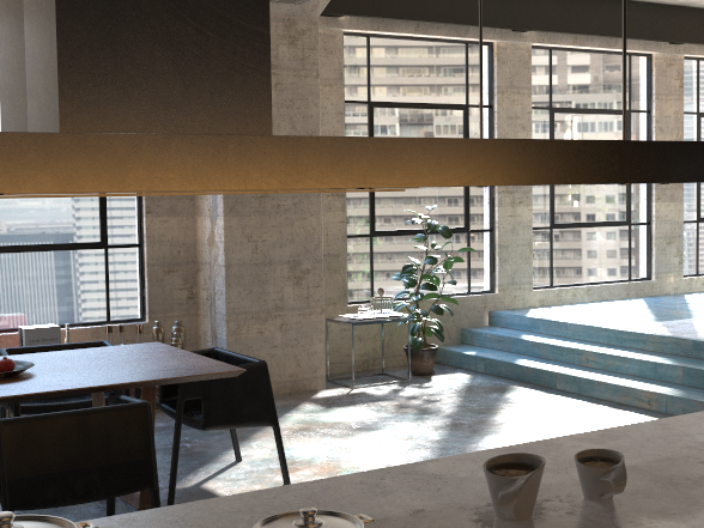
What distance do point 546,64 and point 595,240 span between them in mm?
1986

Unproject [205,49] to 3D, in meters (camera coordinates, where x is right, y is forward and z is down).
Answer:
(-0.25, 1.80, -0.36)

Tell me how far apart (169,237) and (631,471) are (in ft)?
21.7

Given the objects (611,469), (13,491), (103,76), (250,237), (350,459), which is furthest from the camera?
(250,237)

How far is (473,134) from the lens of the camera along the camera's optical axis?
10.6 metres

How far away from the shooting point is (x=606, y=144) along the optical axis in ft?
7.19

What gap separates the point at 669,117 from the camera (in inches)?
470

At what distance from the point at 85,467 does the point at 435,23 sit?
6607 mm

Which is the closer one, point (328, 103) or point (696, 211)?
point (328, 103)

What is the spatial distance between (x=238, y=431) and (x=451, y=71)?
460 cm

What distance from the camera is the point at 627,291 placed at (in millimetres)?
11731

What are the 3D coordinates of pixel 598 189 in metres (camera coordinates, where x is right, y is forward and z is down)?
(2.67, 11.53, -0.81)

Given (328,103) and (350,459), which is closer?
(350,459)

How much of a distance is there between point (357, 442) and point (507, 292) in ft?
13.5

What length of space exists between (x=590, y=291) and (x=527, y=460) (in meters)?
9.25

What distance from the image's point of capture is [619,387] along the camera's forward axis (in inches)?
325

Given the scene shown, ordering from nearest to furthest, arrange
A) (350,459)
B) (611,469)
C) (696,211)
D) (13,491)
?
(611,469) < (13,491) < (350,459) < (696,211)

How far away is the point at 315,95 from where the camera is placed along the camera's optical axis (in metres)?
8.94

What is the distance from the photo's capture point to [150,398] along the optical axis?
559 cm

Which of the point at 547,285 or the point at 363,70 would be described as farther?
the point at 547,285

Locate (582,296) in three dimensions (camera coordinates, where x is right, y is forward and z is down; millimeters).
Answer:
(2472, 11386, 346)

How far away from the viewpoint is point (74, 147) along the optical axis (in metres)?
1.62

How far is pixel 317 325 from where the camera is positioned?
29.7ft
